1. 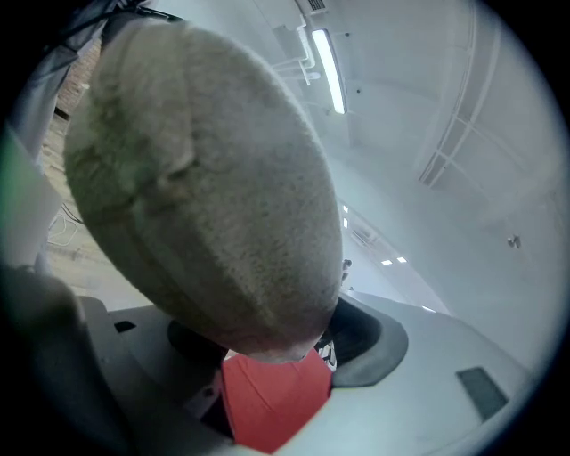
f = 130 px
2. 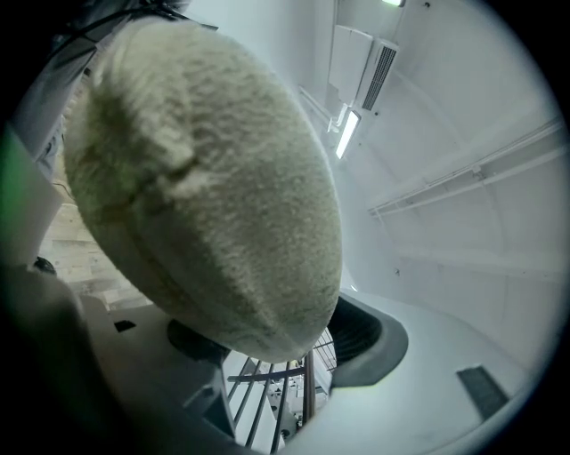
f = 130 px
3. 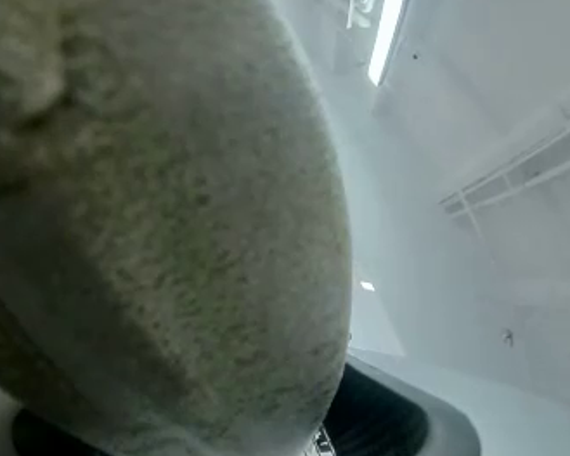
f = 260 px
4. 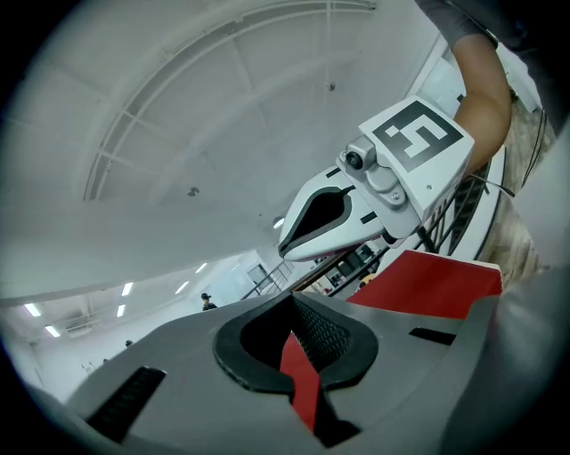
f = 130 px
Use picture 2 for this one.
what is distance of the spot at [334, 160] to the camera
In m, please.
4.03 metres
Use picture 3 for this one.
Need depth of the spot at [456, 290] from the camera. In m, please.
3.50 metres
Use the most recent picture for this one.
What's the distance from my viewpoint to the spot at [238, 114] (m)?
2.22 metres
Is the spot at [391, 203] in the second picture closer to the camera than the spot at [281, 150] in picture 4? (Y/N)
Y
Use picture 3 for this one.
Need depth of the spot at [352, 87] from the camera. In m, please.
4.08 metres
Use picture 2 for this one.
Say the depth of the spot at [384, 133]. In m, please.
1.92 metres
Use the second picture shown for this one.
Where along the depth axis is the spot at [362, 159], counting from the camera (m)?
2.95 metres
